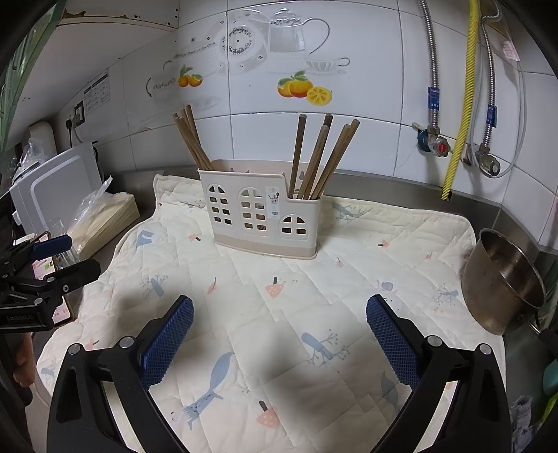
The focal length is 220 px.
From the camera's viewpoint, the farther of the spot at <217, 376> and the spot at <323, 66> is the spot at <323, 66>.
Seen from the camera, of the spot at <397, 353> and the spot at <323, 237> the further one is the spot at <323, 237>.
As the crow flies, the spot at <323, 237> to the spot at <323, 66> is 13 in.
